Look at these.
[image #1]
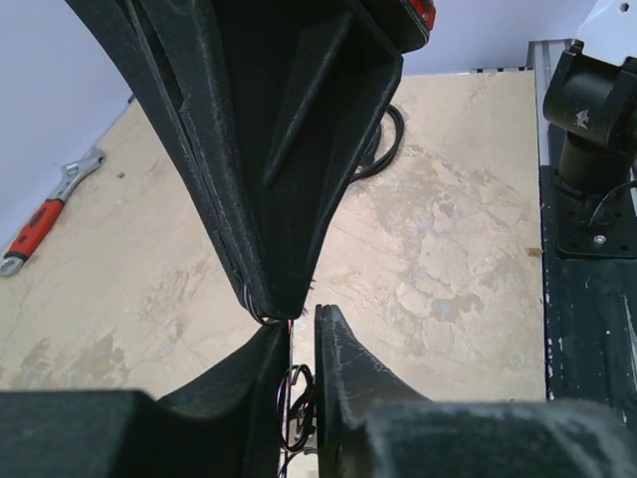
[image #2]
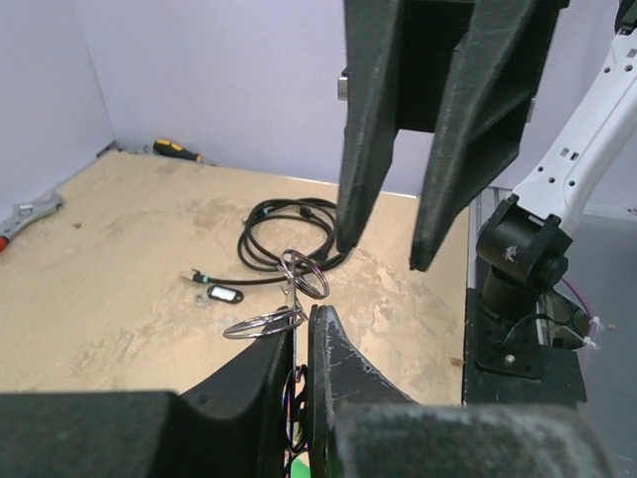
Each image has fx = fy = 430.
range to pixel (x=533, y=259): 0.412 m
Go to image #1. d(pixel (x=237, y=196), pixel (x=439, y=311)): 0.336 m
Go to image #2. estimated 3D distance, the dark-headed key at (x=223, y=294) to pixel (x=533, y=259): 0.367 m
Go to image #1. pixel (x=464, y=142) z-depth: 0.534 m
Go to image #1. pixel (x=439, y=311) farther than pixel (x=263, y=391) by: 0.314 m
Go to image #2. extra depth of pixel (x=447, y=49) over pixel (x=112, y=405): 0.116 m
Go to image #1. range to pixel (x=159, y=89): 0.096 m
